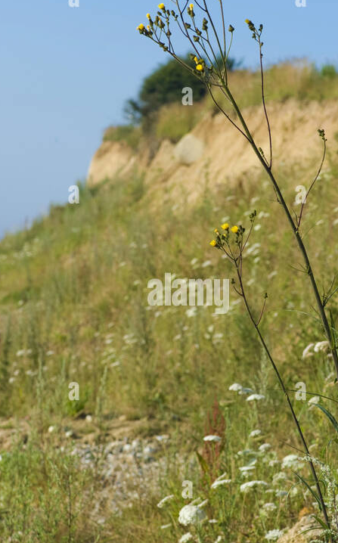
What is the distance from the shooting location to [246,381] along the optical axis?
607 centimetres

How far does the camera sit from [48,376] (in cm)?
853

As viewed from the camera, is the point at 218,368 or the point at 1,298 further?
the point at 1,298

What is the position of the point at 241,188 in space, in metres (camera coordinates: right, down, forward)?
(1.25, -1.41, 12.44)

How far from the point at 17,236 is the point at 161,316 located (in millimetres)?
16790

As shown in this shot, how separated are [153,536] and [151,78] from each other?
24.4 metres

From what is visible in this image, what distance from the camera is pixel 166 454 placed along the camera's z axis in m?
5.20

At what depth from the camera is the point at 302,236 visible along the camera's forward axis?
26.3ft

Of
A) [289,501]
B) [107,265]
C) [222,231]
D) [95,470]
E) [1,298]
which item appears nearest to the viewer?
[222,231]

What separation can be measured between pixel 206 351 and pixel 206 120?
13.8 metres

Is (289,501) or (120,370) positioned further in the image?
(120,370)

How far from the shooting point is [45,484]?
4.88 metres

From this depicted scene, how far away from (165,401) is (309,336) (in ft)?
5.89

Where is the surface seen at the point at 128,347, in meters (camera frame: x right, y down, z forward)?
(-0.47, 0.88, 8.31)

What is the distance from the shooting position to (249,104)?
17.8m

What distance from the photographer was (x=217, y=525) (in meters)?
4.06

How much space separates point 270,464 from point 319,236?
420 centimetres

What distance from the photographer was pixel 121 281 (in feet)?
38.0

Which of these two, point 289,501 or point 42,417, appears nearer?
point 289,501

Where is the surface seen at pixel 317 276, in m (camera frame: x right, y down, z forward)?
(1.50, 0.05, 7.21)

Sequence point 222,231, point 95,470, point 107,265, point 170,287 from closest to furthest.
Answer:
point 222,231 → point 95,470 → point 170,287 → point 107,265

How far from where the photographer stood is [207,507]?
14.2 feet

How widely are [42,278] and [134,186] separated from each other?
3.99m
